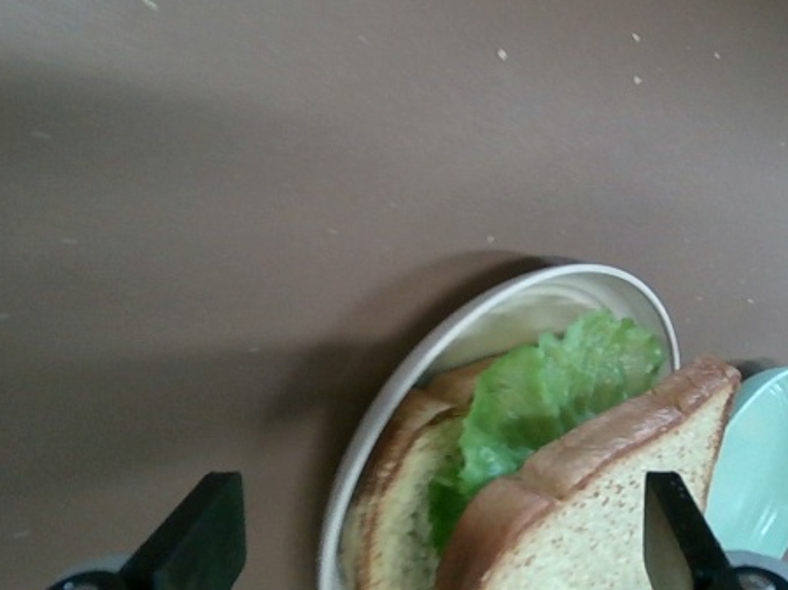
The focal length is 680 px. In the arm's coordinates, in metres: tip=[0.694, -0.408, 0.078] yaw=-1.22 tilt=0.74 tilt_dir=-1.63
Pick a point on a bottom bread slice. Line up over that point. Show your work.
Bottom bread slice: at (543, 555)
Going straight down, the gripper lands at: (292, 350)
Offset right in the image ≈ 0.035 m
Offset up in the image ≈ -0.049 m
Image right, in the arm's axes = (cos(yaw), sin(yaw)) = (cos(-1.22), sin(-1.22)) = (0.344, -0.939)
Image up, in the arm's axes = (-sin(yaw), cos(yaw)) = (0.939, 0.344)
Move = offset right × image right + offset up × image up = 0.035 × (0.344, -0.939) + (-0.049) × (0.939, 0.344) = (-0.034, -0.050) m
Goal = tip + move = (0.694, -0.408) + (-0.034, -0.050) = (0.660, -0.458) m
Distance to move = √((-0.034)² + (-0.050)²) = 0.060 m
Lined up before moving (within 0.02 m)? 0.060 ≥ 0.02, so no
